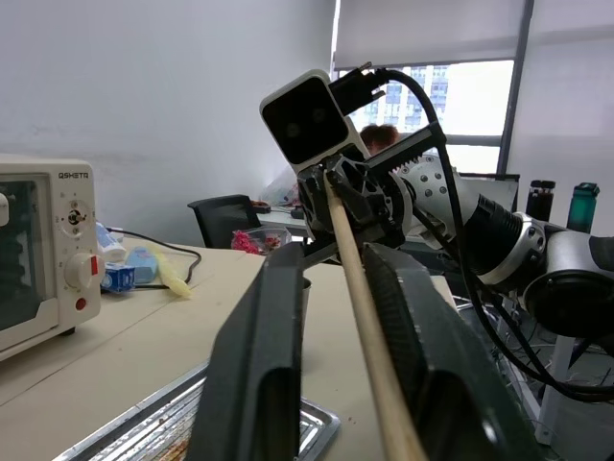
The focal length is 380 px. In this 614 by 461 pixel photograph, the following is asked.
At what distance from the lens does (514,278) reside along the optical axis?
1.025 feet

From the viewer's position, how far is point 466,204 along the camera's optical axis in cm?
29.6

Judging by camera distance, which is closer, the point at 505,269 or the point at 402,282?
the point at 402,282

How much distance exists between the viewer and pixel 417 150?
210mm

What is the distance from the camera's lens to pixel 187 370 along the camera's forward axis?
0.394 m

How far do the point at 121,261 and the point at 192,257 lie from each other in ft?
0.509

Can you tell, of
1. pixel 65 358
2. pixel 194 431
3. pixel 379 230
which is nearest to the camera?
pixel 194 431

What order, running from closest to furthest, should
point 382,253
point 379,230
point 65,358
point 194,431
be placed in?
point 194,431, point 382,253, point 379,230, point 65,358

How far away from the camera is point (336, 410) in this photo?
34.6 cm

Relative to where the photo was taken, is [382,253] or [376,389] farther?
[382,253]

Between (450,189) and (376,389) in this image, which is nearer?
(376,389)

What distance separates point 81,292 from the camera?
43.6 centimetres

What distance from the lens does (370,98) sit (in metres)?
0.232

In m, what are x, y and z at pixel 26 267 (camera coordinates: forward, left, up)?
(0.368, 0.276, -0.036)

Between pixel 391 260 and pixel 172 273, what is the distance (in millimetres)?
616

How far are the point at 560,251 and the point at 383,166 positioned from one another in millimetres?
193

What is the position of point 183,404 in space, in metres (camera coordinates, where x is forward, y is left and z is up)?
(0.331, 0.109, -0.153)

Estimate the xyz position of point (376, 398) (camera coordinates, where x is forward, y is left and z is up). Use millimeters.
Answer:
(66, -12, -29)

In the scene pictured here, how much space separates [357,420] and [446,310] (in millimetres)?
310

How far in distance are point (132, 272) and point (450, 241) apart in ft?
1.634

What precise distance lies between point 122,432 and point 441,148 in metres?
0.306

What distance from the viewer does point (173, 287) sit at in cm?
60.0

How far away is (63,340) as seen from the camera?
1.408 ft
